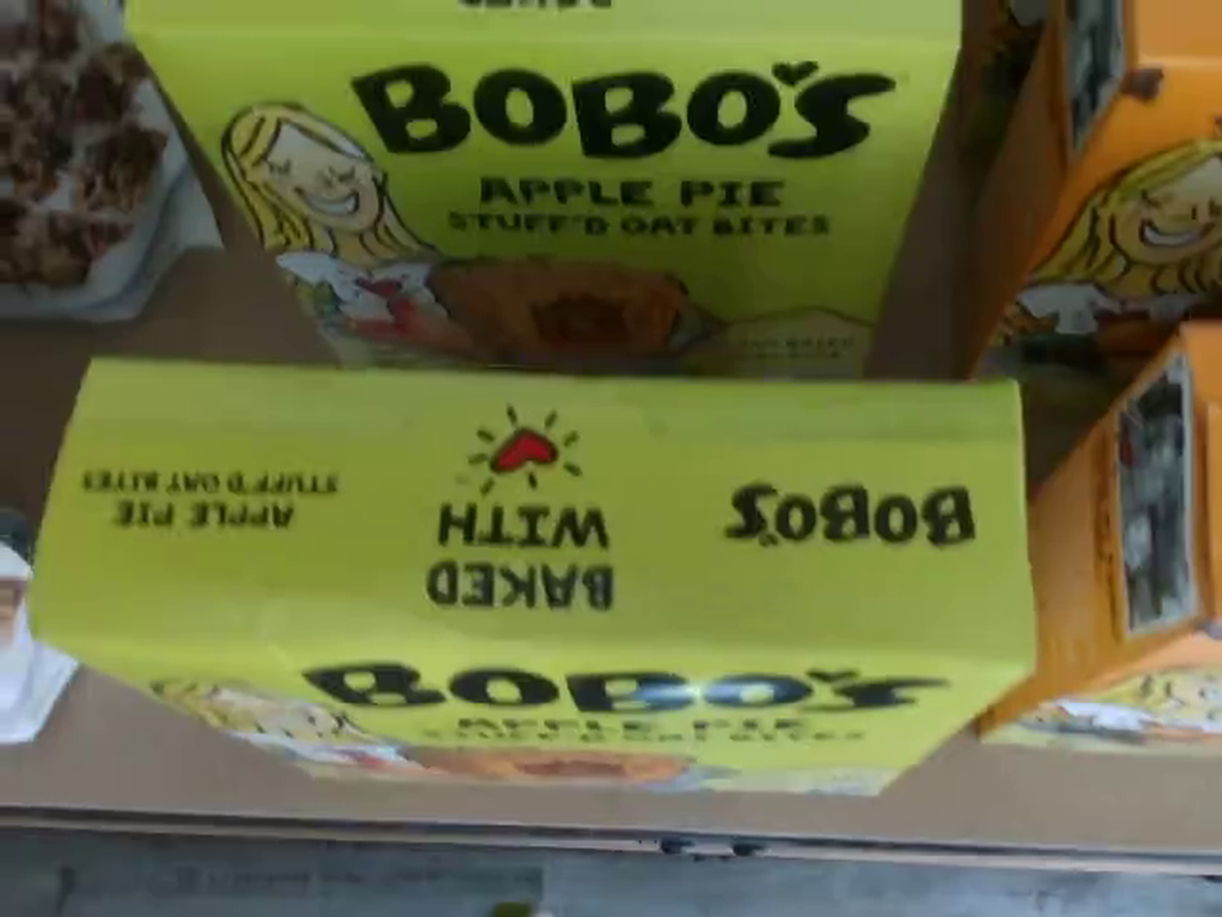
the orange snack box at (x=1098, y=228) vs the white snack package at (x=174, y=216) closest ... orange snack box
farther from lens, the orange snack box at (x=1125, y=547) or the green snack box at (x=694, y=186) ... green snack box
